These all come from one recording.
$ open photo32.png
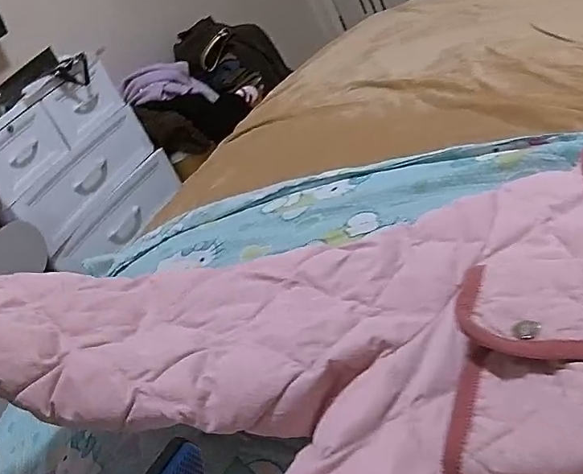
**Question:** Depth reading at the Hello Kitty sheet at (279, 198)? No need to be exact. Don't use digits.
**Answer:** Sixty-two centimetres

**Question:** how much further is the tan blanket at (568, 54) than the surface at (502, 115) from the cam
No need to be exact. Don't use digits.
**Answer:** Ten centimetres

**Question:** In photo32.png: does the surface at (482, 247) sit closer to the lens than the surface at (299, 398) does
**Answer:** No

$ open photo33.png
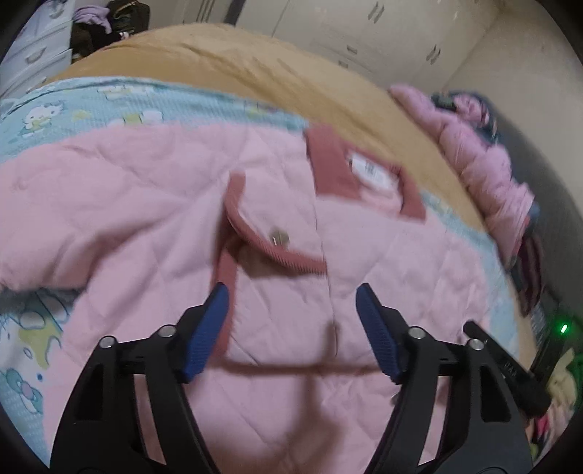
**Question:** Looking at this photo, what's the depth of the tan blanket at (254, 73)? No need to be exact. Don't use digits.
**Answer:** Forty-six centimetres

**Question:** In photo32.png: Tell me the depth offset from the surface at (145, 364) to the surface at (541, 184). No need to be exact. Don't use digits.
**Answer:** Five centimetres

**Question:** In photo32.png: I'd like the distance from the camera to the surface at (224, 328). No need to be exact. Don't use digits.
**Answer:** Thirty-five centimetres

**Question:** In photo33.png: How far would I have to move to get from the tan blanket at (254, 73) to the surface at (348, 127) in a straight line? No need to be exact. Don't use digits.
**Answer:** Twenty-seven centimetres

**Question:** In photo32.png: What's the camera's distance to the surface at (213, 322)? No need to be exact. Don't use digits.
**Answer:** Thirty-six centimetres

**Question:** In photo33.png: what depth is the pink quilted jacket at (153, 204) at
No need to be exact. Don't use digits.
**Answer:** Fifteen centimetres

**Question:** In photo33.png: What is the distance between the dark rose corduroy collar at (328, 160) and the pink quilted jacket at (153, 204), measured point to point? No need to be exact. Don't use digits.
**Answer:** Twenty centimetres

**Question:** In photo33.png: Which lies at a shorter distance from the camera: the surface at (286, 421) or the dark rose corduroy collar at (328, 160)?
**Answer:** The surface at (286, 421)

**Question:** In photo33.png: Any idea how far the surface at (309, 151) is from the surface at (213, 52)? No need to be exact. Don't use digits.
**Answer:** Fifty-four centimetres

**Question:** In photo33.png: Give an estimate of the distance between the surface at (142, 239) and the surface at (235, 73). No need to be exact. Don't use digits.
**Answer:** Forty-seven centimetres

